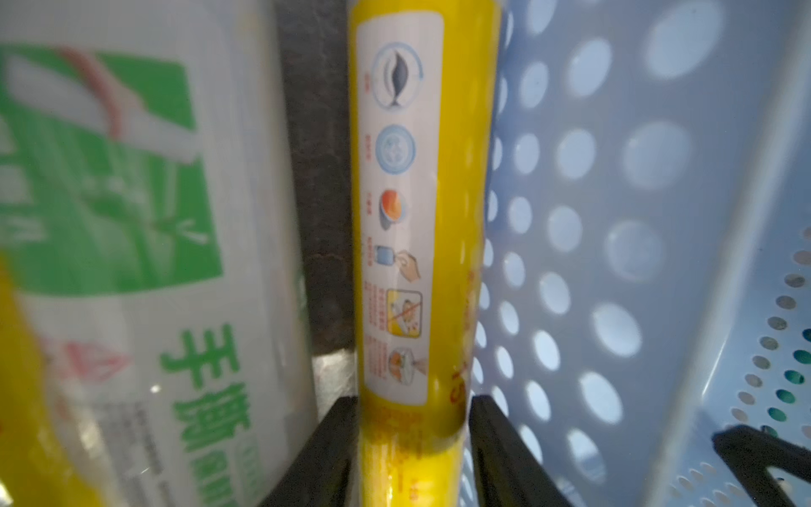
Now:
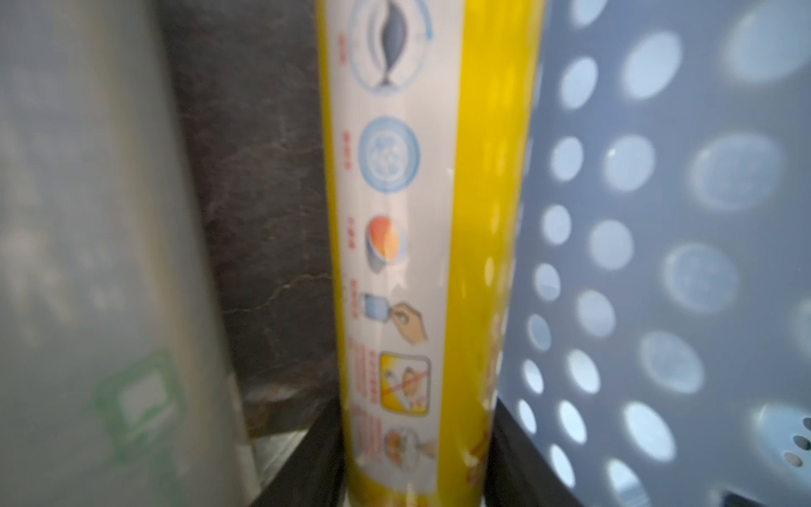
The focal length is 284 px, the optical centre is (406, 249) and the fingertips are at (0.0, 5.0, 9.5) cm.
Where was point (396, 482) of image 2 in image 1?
[397, 395]
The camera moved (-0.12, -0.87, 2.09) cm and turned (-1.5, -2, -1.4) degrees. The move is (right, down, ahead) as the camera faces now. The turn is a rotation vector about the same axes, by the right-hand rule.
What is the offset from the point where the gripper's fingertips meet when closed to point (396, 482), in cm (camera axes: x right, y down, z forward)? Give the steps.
Same point in image 1: (397, 395)
Lens distortion: small
Corrected for the turn = (397, 395) rotated by (1.5, 2, 1.4) degrees = (404, 385)
Disparity in y = 385 − 482 = -97 px
Pixels from centre = 385 − 249 = 136 px
Depth = (focal length × move down − pixels from centre × move ahead) / disparity = (284 × (-0.87) − 136 × 2.09) / (-97) = (-247.08 − 284.24) / (-97) = -531.32 / (-97) = 5.5 cm
Right of the camera ≈ -0.2 cm
Down from the camera ≈ 4.2 cm
From the fingertips = (right, down, depth) − fingertips = (-0.2, 4.2, 5.5) − (0.0, 5.0, 9.5) = (-0.2, -0.8, -4.0) cm
Would closing now pinch that exact spot? no
